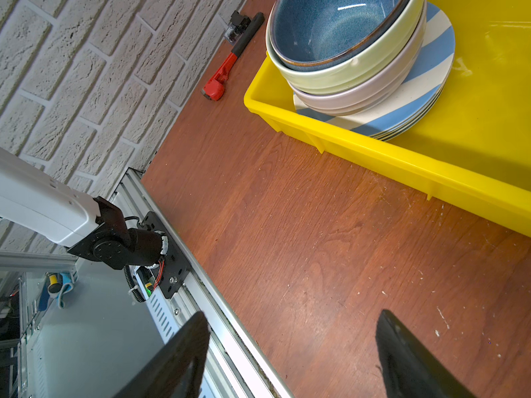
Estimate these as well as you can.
Q1. Quick one: in the hand's frame, is the blue bowl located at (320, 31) up or down from the tool line, and how far? [inches]
A1. Viewed through the wrist-mounted camera, the blue bowl is displaced vertically from the gripper's boresight by 5.1 inches up.

Q2. If I'm the end effector, what's the offset to the blue-white striped plate located at (382, 121) from my fingertips? [inches]
A2. For the jaws to reach the blue-white striped plate located at (382, 121), they need to travel 4.4 inches to the right, 1.6 inches up and 8.2 inches forward.

Q3. Work out how far left or right the blue bowl is from the claw. [inches]
A3. To be in line with the blue bowl, the fingertips should slide 1.5 inches to the right.

Q4. How far forward must the end effector still travel before its fingertips come level with the blue bowl? [inches]
A4. Ignoring sideways offset, the blue bowl is ahead of the fingertips along the approach axis by 10.3 inches.

